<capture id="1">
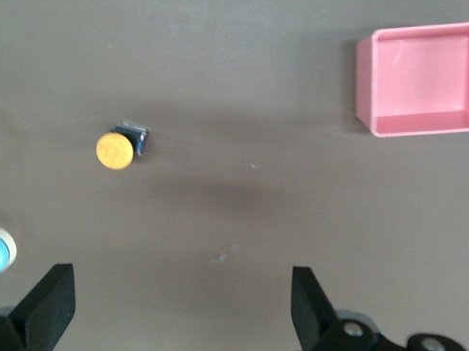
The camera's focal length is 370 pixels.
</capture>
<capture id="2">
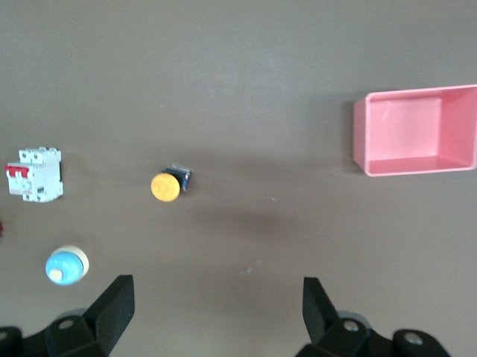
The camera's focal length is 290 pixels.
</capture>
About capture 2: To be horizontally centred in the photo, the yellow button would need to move right.
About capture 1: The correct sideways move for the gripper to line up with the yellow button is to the left.
